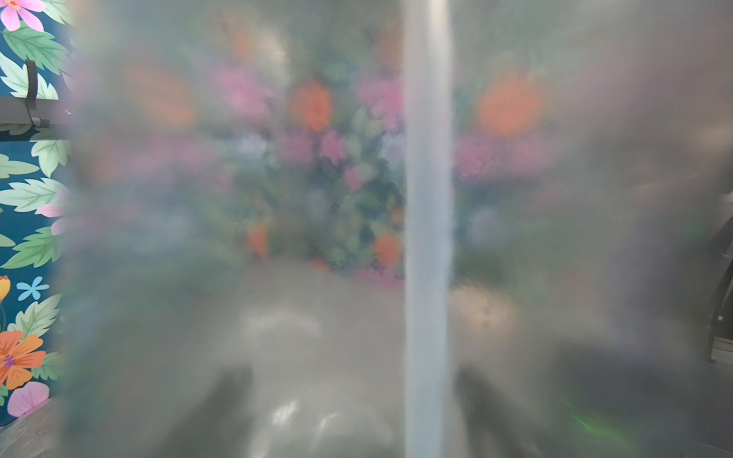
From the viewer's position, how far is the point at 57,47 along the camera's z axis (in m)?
0.384

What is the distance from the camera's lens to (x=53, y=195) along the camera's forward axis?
41.5 cm

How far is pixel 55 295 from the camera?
17.35 inches

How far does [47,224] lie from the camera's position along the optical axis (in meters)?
0.417
